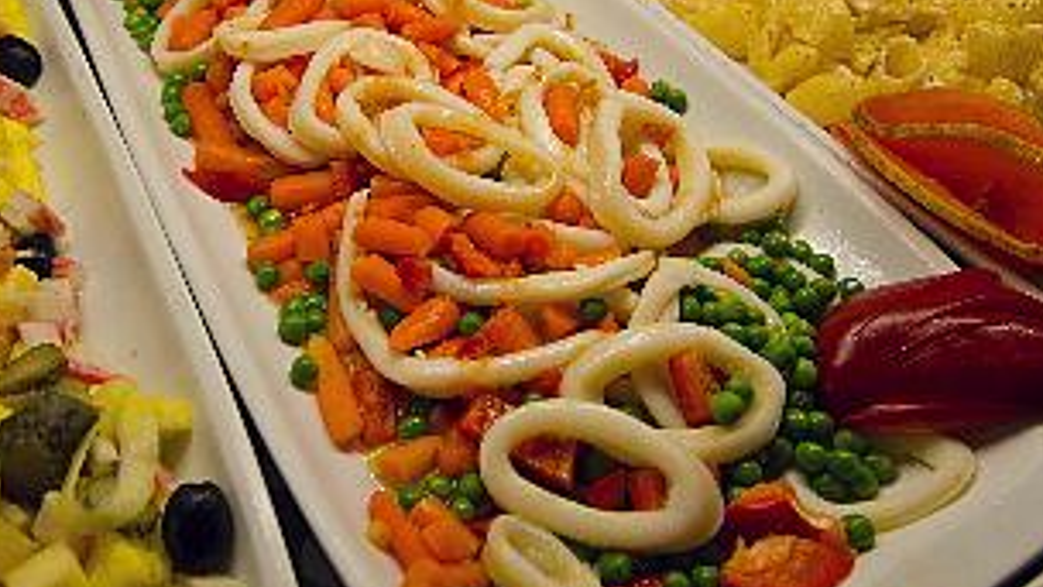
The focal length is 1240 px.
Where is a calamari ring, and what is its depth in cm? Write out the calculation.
Pixel: (434, 365)
Endpoints: (331, 286), (523, 382)
Size in pixels = √((523 - 331)² + (382 - 286)²) = 215 px
Actual size ≈ 6.1 cm
Depth = focal length · actual size / size in pixels = 1240 · 6.1 / 215 = 35.2 cm
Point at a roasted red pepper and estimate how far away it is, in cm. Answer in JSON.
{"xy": [958, 358], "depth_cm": 33.9}
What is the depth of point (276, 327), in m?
0.382
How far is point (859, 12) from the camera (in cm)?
48.4
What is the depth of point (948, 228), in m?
0.395
